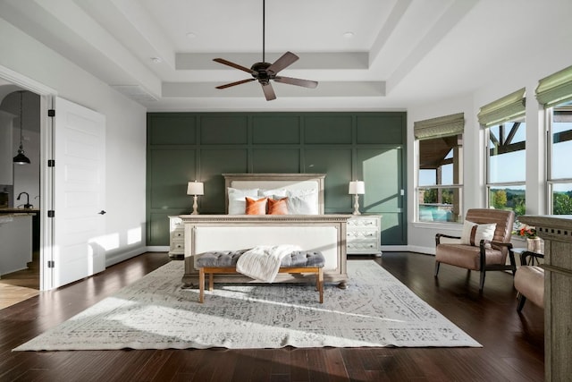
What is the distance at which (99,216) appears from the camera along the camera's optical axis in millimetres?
4676

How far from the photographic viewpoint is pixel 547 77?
12.3ft

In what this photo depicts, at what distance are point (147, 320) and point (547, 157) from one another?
15.7 ft

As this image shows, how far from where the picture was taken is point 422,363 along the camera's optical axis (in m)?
2.13

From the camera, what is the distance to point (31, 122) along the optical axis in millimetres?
7141

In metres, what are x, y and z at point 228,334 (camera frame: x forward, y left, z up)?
(2.53, 0.45, -1.12)

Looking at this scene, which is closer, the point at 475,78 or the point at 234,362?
the point at 234,362

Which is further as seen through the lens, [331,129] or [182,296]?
[331,129]

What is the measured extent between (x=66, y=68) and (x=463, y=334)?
17.0 feet

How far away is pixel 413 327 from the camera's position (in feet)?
8.70

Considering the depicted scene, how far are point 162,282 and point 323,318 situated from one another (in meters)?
2.23

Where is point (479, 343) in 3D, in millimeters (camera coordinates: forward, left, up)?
(2424, -1449, -1137)

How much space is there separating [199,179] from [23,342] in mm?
4159

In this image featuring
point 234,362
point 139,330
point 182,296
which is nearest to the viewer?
point 234,362

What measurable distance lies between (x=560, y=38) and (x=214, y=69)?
439cm

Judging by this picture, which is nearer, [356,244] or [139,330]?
[139,330]

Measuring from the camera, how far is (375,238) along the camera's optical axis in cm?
579

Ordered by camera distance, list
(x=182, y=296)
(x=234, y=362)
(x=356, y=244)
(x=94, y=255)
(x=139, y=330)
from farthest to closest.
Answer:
(x=356, y=244), (x=94, y=255), (x=182, y=296), (x=139, y=330), (x=234, y=362)

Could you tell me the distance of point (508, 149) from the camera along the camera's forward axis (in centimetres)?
472

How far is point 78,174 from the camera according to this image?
4.23 m

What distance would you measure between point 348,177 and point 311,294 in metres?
3.28

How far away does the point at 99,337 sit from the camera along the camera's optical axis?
8.13 ft

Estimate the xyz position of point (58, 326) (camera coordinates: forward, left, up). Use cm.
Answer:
(268, 188, -113)
